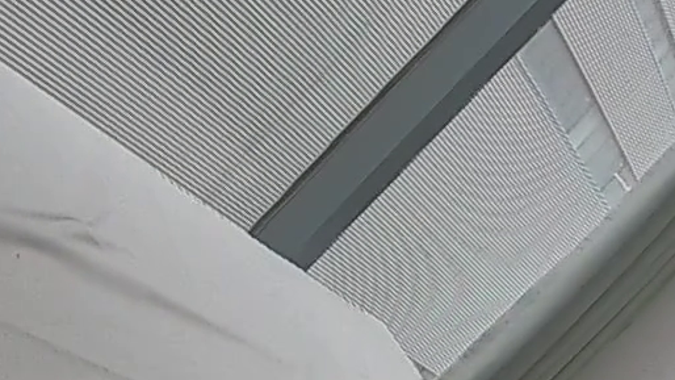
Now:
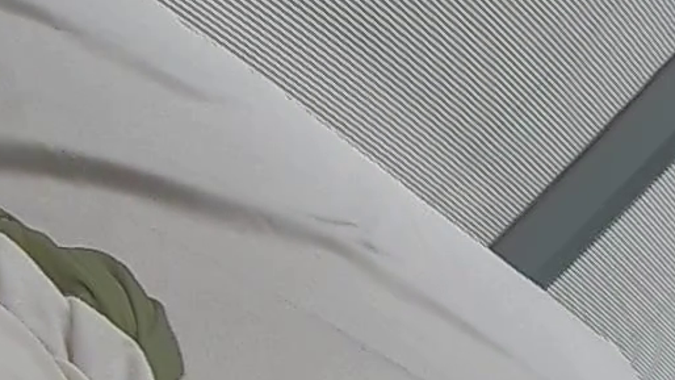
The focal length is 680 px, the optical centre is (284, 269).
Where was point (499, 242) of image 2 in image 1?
[268, 214]
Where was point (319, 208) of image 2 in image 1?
[36, 203]
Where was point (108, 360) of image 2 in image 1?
out of view
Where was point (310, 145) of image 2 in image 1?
[44, 135]
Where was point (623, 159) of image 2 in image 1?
[379, 142]
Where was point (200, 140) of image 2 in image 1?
out of view
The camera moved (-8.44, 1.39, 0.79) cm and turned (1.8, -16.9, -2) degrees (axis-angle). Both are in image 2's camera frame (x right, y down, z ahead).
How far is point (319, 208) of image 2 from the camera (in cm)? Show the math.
Same point in image 1: (36, 203)
Lens distortion: too large to triangulate
Estimated depth ~ 72.6 cm
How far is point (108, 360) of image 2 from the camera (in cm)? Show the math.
Same point in image 1: out of view, so can't triangulate
Estimated depth ~ 25.9 cm
